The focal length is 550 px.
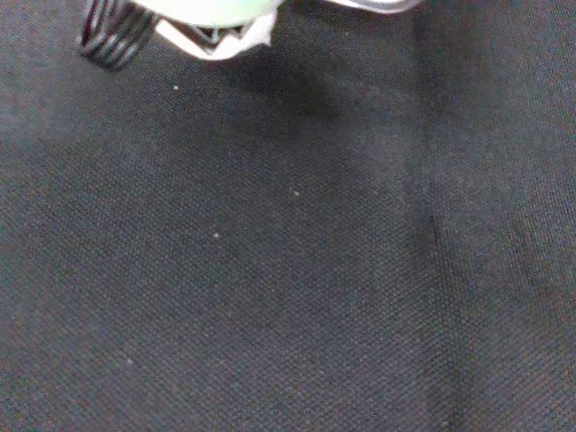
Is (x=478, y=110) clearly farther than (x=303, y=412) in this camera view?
Yes

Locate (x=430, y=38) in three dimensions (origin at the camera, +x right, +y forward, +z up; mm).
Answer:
(33, 132, 43)

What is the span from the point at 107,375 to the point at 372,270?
0.05 meters

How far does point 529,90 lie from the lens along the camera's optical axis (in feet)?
0.41

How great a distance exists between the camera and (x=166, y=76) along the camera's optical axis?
0.398 feet

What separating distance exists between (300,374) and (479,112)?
70mm

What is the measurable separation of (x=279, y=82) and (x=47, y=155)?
0.05 m

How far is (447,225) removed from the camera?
10.7 centimetres

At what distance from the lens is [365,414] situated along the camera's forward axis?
0.09 meters

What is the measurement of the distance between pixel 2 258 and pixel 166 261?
0.093 feet

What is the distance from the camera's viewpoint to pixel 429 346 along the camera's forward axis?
0.311 ft

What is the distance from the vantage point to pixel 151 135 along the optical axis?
11.3cm

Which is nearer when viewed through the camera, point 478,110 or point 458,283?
point 458,283

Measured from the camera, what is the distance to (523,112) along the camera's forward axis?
0.12 metres

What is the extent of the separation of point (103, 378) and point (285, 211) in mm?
43

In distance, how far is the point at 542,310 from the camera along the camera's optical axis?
9.9cm

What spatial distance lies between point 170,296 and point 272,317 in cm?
1.8

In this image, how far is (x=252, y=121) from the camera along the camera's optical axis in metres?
0.12

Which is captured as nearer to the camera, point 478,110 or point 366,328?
point 366,328

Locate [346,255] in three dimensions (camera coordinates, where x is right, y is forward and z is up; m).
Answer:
(0.011, 0.102, -0.007)

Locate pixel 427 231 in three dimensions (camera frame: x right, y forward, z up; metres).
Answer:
(0.026, 0.106, -0.003)
